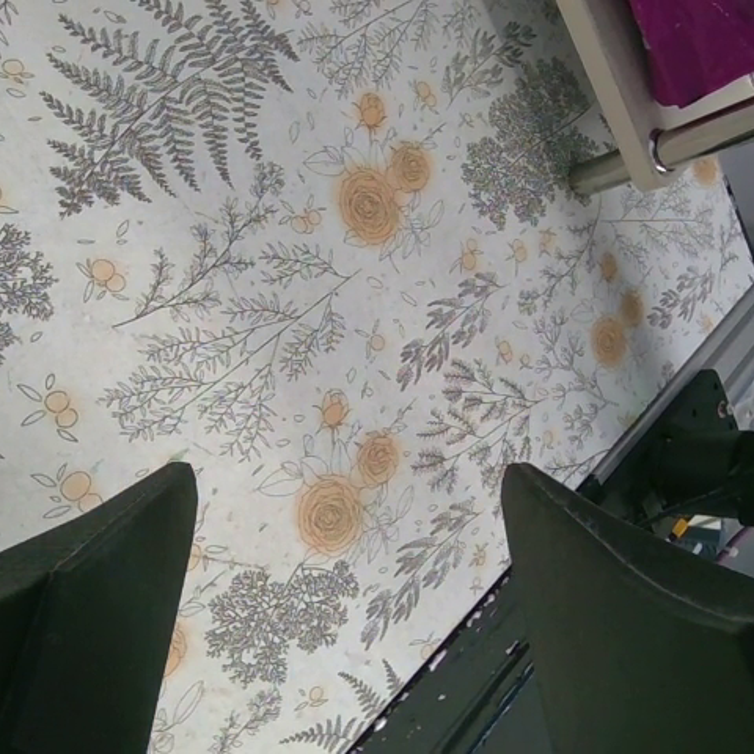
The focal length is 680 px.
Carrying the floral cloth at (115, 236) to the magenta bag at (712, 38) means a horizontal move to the right in the frame.
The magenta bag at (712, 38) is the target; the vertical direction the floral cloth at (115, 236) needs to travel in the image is up.
